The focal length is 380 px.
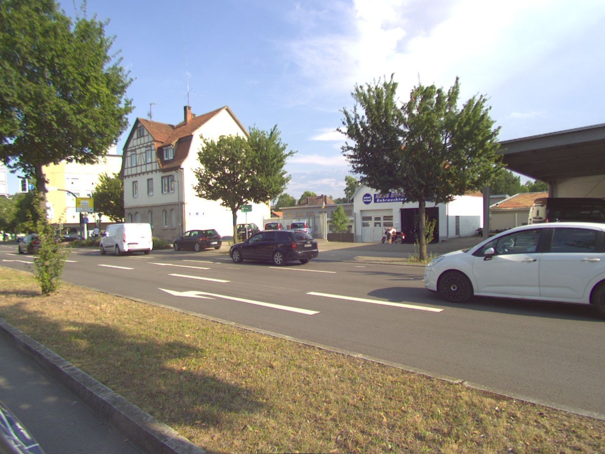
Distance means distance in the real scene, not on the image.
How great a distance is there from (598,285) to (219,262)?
14608 millimetres

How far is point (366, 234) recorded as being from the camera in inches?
1288

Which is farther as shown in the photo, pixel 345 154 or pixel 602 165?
pixel 602 165

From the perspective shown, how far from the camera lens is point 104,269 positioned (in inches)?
600

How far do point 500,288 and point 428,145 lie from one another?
33.8 ft

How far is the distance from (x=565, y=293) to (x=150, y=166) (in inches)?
1382

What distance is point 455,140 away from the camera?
555 inches

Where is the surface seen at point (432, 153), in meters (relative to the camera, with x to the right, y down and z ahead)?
(4.95, -2.71, 14.42)

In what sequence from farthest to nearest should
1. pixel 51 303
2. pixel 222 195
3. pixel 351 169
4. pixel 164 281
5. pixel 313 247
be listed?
1. pixel 222 195
2. pixel 351 169
3. pixel 313 247
4. pixel 164 281
5. pixel 51 303

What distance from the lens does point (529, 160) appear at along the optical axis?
19.2 meters

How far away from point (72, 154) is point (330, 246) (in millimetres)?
9305

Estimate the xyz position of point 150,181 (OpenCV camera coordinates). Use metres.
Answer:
(-14.40, -4.22, 35.61)

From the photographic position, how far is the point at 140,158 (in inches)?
1436

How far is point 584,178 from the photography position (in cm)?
3073

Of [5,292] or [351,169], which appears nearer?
[5,292]

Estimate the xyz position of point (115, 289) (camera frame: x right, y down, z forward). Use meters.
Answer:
(-4.70, 1.52, 9.46)

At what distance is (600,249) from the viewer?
6.01m

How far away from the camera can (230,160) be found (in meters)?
24.2

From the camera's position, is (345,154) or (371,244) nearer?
(345,154)

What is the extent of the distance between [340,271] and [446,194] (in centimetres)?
581

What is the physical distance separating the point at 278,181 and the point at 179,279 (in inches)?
459

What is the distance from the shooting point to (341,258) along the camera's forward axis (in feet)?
58.6

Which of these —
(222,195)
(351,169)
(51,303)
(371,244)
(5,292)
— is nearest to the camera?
(51,303)
